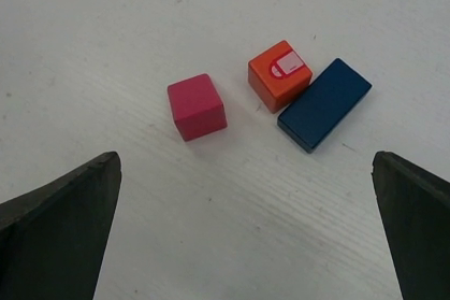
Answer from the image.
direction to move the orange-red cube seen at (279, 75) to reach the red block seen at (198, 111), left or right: left
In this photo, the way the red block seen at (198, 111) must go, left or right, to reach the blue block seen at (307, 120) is right.
